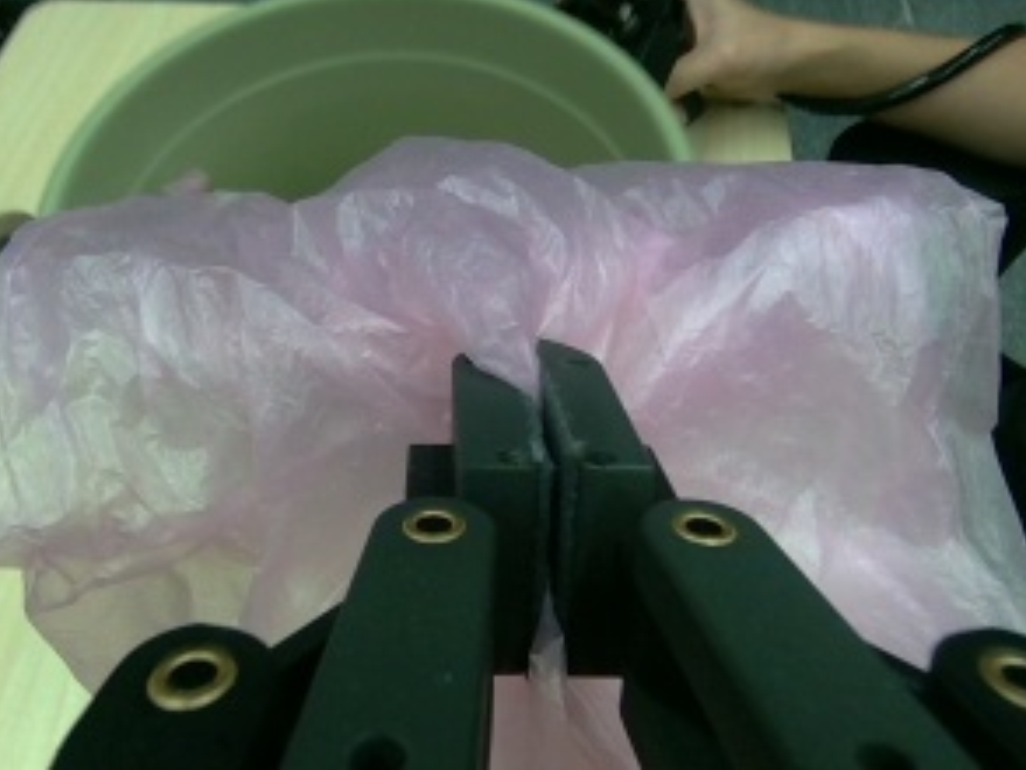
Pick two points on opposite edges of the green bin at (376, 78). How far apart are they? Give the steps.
True size ~ 19.6 cm
Edges: (97, 110), (630, 58)
Size in the image = sqrt((630 - 97)**2 + (110 - 58)**2) = 536 px
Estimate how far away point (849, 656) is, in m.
0.055
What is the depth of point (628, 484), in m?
0.078
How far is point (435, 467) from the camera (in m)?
0.092
